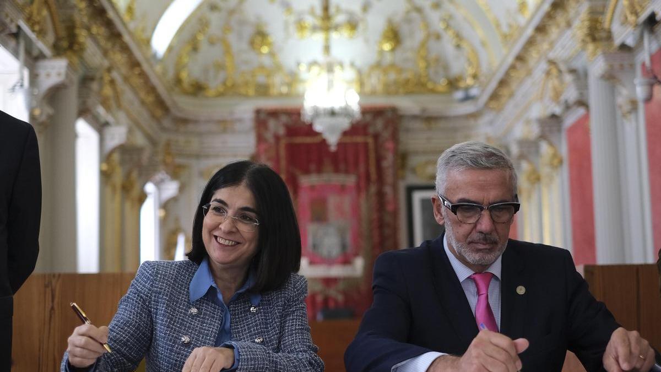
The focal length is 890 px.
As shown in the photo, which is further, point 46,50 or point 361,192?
point 361,192

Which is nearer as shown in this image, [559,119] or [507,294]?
[507,294]

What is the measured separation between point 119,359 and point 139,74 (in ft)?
32.8

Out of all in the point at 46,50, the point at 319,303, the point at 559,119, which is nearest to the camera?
the point at 46,50

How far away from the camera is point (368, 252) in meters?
14.6

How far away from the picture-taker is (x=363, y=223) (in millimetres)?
14695

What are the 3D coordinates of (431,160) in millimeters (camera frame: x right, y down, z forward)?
(1726, -445, 15312)

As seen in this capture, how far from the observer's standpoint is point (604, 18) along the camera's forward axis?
8.71m

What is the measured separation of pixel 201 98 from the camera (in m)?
15.4

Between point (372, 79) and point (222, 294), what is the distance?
12688 mm

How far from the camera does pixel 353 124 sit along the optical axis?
592 inches

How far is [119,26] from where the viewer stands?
10484 mm

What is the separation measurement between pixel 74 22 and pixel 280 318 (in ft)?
22.4

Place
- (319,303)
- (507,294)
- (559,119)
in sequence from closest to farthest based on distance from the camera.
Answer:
(507,294), (559,119), (319,303)

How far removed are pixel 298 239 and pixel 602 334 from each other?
40.5 inches

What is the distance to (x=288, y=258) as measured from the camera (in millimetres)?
2955

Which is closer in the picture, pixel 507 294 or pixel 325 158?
pixel 507 294

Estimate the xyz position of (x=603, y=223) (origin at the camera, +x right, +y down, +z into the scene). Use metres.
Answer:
(2.64, 0.36, 8.64)

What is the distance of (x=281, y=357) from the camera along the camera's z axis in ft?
8.82

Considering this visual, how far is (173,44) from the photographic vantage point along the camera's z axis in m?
14.6

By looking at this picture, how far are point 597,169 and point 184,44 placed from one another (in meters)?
8.29

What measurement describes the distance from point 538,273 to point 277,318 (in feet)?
2.90

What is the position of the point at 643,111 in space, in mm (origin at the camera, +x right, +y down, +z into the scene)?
(2803, -672, 7996)
